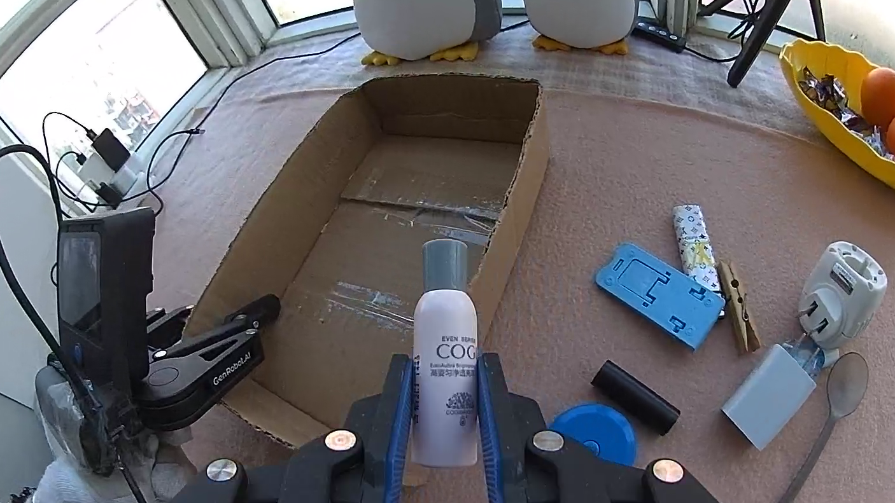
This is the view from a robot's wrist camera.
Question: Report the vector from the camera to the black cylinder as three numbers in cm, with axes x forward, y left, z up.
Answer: (18.3, -8.9, -6.1)

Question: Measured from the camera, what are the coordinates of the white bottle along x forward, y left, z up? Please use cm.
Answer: (11.7, -0.1, -1.5)

